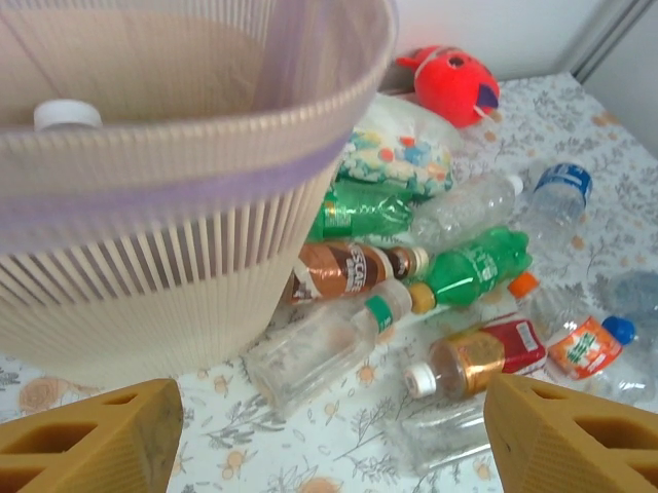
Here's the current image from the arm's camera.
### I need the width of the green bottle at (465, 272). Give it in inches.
2.1

